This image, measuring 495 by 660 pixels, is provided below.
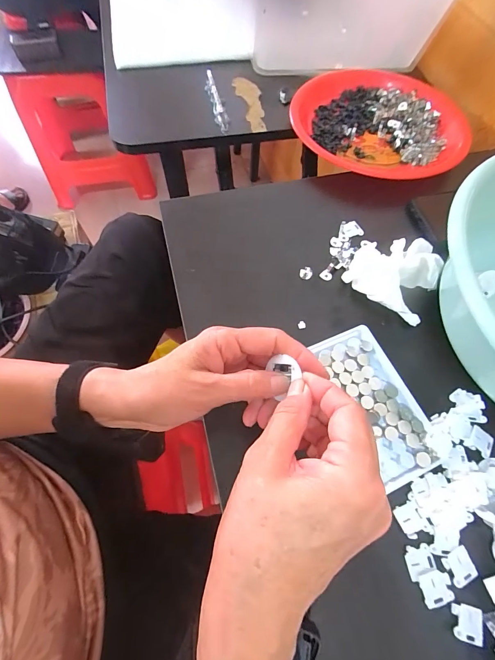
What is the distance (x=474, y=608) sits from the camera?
0.220 metres

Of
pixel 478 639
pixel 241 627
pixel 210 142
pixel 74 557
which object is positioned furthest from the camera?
pixel 210 142

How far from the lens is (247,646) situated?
0.131 m

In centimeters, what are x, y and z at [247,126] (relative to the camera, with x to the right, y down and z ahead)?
(0.0, -28.1, 43.5)

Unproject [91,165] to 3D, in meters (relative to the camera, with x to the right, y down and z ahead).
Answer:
(-0.574, -0.602, 1.159)

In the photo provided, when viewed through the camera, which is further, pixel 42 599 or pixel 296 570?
pixel 42 599

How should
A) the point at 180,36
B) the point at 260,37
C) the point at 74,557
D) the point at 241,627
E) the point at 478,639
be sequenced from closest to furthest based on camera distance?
the point at 241,627, the point at 478,639, the point at 74,557, the point at 260,37, the point at 180,36

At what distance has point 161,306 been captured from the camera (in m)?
0.345

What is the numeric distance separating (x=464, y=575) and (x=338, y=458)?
0.584 feet

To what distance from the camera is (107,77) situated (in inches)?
19.11

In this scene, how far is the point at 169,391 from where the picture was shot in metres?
0.202

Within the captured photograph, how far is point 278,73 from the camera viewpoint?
47.0 cm

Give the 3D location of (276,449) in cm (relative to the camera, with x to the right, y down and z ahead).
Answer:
(1.5, 6.2, 16.5)

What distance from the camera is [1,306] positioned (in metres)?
0.573

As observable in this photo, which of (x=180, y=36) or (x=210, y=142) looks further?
(x=180, y=36)

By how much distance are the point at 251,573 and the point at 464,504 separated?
0.198 m

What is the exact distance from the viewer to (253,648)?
13.2 centimetres

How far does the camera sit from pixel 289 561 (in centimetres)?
13.4

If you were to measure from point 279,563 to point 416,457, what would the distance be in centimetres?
17.3

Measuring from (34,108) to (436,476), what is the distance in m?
1.382

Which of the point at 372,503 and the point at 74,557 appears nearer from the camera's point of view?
the point at 372,503

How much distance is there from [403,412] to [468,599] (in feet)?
0.427

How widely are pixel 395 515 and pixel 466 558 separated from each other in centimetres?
5.4
